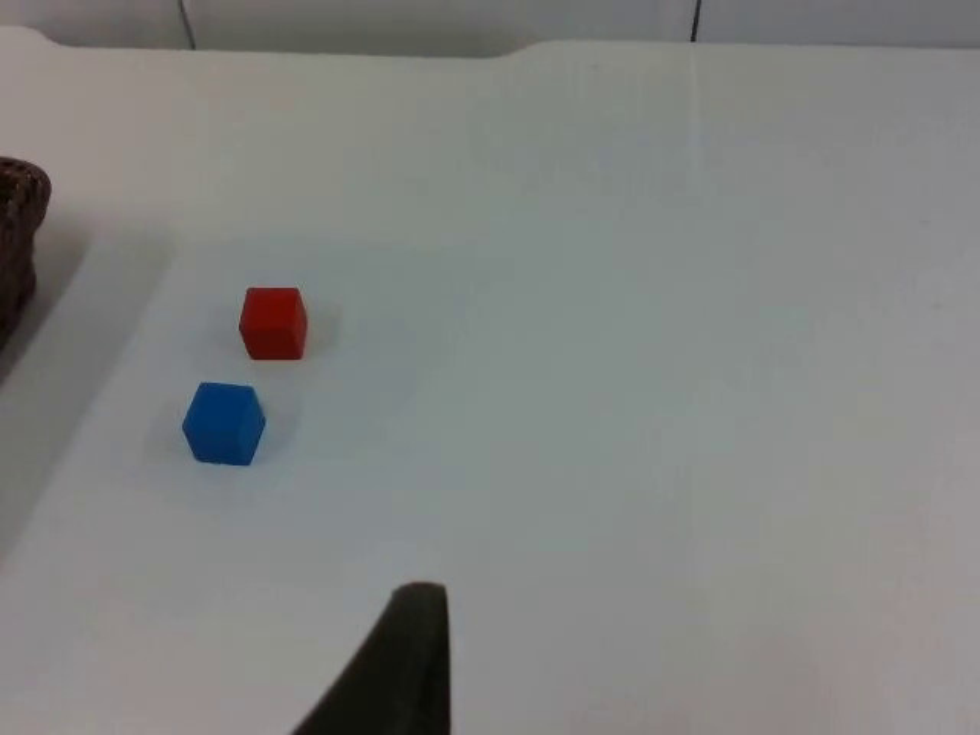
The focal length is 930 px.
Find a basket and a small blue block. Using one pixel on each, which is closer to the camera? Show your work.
Basket: pixel (25, 184), depth ≈ 51.4 cm
Small blue block: pixel (225, 420), depth ≈ 46.2 cm
Compare the depths: 46.2 < 51.4
Answer: small blue block
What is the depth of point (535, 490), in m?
0.463
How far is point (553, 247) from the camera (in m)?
0.579
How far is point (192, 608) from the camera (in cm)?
42.6
